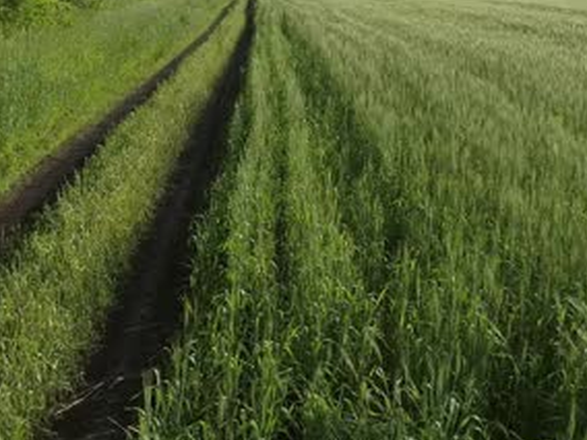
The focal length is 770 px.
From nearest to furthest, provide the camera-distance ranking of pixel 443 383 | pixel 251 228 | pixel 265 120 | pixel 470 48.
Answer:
pixel 443 383 < pixel 251 228 < pixel 265 120 < pixel 470 48

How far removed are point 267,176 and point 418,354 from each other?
4.91m

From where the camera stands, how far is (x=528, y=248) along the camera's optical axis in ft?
21.4

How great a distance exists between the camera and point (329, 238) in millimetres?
7193

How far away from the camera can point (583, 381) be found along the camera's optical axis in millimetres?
4622

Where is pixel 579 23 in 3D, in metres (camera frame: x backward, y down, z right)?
(-41.61, -10.27, 14.69)

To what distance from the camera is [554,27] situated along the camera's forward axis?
1476 inches

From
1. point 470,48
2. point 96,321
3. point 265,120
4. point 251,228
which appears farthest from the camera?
point 470,48

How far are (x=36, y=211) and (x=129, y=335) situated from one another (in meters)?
3.98

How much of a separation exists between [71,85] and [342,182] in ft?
33.3

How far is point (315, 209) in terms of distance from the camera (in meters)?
7.75

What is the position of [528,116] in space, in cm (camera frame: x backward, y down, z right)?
(-1255, -164, 362)

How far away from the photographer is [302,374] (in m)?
4.97

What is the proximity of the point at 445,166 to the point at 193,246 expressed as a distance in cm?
313

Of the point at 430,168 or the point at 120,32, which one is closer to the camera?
the point at 430,168

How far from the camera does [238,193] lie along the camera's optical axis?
8659 mm

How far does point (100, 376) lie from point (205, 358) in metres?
1.01

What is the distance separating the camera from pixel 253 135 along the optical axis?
12.0 metres

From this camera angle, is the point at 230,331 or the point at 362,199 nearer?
the point at 230,331

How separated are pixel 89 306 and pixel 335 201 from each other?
290 cm

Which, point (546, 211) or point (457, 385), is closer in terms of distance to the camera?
point (457, 385)

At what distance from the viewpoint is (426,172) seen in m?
9.02

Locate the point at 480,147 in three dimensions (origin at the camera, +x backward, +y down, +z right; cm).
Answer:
(-1012, -94, 234)
